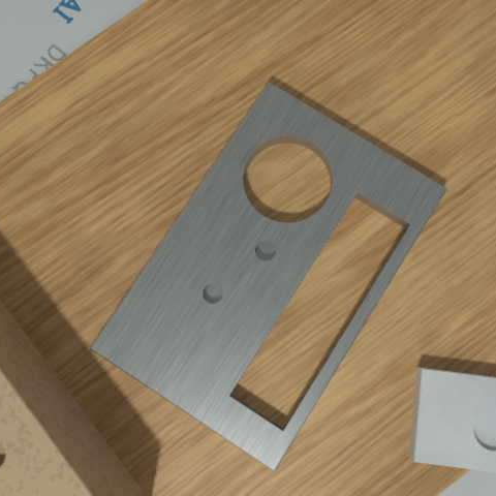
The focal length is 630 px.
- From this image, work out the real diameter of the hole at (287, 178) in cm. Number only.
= 4
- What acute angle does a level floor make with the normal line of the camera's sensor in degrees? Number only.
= 81
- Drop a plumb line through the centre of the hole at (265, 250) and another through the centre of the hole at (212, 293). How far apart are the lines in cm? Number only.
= 3
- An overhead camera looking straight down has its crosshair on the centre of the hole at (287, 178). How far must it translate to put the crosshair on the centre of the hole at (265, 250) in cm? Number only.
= 4
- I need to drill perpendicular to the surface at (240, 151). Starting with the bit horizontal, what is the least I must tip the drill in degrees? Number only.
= 90
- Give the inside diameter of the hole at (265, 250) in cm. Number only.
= 1
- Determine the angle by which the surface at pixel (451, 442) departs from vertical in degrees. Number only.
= 90
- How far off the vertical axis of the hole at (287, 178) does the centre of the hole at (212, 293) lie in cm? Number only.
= 6
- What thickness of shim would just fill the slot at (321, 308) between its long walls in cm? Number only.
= 3
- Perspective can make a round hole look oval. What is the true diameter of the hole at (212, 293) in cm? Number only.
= 1
